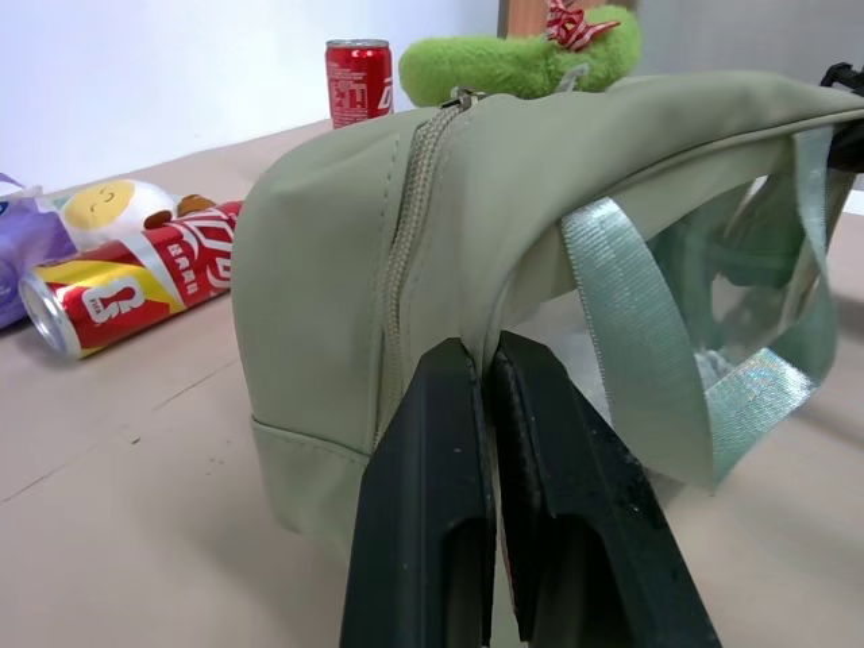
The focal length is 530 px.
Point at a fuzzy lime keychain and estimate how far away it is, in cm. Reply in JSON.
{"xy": [583, 54], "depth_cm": 15.7}
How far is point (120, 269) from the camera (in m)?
0.297
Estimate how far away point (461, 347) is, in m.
0.094
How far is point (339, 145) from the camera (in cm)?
13.5
